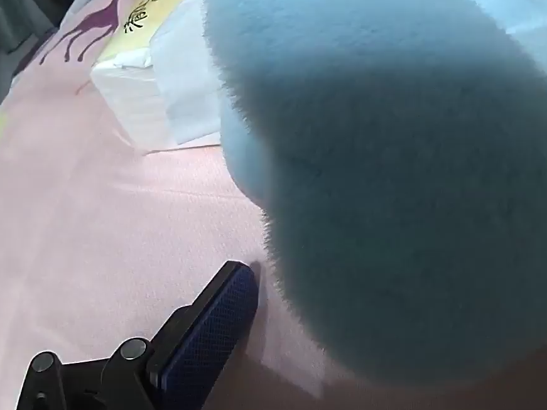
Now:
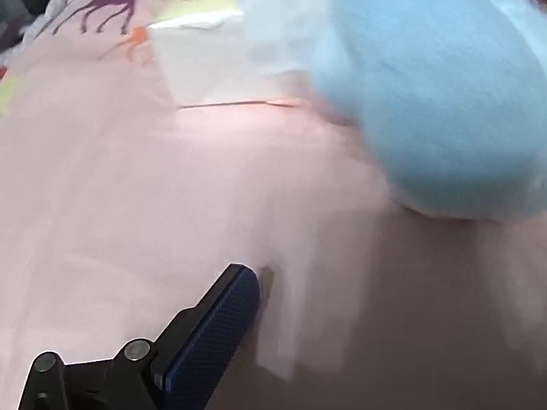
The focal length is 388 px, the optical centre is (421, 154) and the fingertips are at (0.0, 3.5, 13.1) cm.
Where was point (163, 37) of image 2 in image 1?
[104, 80]
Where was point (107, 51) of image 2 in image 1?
[85, 83]
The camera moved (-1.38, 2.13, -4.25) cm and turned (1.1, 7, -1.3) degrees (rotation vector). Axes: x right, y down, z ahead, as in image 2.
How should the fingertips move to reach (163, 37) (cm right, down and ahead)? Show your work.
In image 1: (104, 80)
Lens distortion: too large to triangulate
Depth by eye: about 13.0 cm
Right of the camera: about -10.7 cm
Down from the camera: about -4.8 cm
Offset = (right, down, depth) - fingertips = (-10.7, -4.8, 13.0) - (0.0, 3.5, 13.1) = (-10.7, -8.3, -0.1) cm
Between the fingers? no
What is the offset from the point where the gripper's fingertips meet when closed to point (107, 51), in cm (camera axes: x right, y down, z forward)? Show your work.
In image 1: (85, 83)
Lens distortion: too large to triangulate
Depth by eye: about 17.2 cm
Right of the camera: about -19.0 cm
Down from the camera: about -6.2 cm
Offset = (right, down, depth) - fingertips = (-19.0, -6.2, 17.2) - (0.0, 3.5, 13.1) = (-19.0, -9.7, 4.1) cm
Between the fingers? no
